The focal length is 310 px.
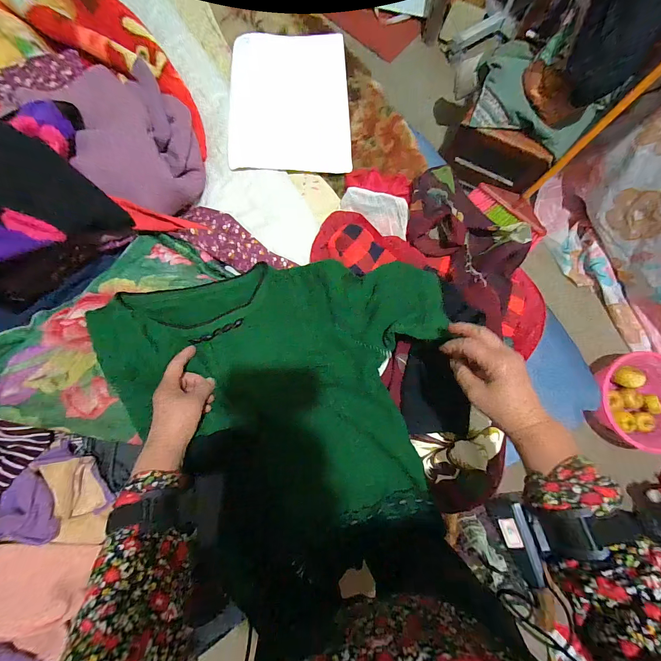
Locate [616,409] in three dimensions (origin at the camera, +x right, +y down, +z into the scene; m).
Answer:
(1.004, 0.277, 1.092)

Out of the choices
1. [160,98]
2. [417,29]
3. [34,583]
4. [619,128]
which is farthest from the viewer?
[417,29]

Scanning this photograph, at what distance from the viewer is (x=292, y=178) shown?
20.99 inches

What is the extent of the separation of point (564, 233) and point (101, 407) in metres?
1.539

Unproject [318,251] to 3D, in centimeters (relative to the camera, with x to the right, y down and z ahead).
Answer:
(-2.0, -12.8, 50.0)

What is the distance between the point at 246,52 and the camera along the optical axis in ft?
1.925

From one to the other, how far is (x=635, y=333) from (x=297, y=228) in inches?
54.82

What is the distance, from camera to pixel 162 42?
587 millimetres

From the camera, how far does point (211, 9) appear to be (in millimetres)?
623

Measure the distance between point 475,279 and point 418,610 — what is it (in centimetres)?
40.6

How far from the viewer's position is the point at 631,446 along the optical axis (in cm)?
104.6

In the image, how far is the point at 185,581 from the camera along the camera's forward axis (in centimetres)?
28.4

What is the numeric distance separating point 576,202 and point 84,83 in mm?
1498

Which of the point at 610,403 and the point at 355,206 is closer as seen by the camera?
the point at 355,206

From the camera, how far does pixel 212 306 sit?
1.430 feet

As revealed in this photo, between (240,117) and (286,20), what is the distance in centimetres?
26.8

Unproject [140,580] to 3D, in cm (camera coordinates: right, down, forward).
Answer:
(-15.8, 20.7, 25.9)

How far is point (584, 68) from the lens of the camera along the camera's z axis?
756 millimetres

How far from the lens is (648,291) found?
3.560 ft

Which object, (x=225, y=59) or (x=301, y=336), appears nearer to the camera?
(x=301, y=336)

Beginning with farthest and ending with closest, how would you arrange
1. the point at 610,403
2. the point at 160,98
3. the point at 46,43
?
1. the point at 610,403
2. the point at 46,43
3. the point at 160,98

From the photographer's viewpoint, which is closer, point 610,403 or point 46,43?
point 46,43

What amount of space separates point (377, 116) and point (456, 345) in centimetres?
45.4
